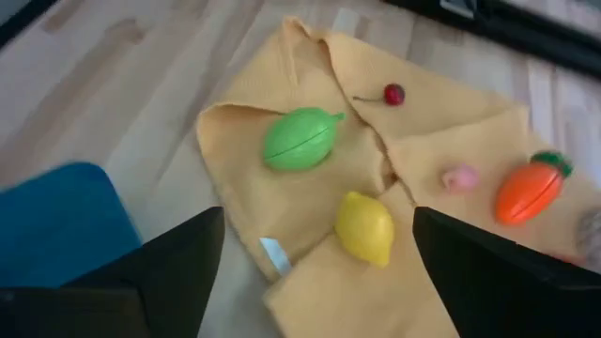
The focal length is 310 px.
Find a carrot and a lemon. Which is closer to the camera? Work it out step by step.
Carrot: pixel (531, 188), depth: about 26.8 cm
Lemon: pixel (364, 228), depth: about 22.4 cm
Comparison: 22.4 < 26.8
Closer: lemon
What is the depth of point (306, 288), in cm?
22.3
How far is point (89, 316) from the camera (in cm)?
4.4
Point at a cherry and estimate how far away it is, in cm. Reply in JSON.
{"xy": [392, 94], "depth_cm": 31.6}
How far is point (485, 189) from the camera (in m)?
0.29
